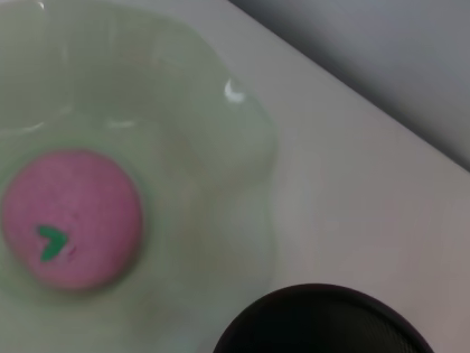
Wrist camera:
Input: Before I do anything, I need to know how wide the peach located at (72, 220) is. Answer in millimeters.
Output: 68 mm
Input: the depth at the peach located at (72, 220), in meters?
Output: 0.30 m
